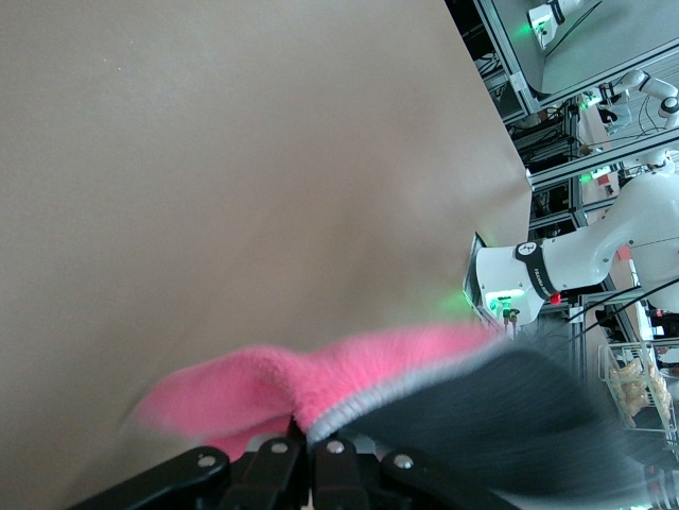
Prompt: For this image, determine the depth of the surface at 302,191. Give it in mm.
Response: Approx. 559 mm.

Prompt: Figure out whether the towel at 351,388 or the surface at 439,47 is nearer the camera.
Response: The towel at 351,388.

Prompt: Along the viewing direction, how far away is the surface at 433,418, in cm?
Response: Approx. 16.0 cm.

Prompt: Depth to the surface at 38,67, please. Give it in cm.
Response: Approx. 34.6 cm.

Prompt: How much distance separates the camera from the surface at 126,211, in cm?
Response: Approx. 37.4 cm.

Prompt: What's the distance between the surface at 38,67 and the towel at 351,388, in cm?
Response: Approx. 39.0 cm.

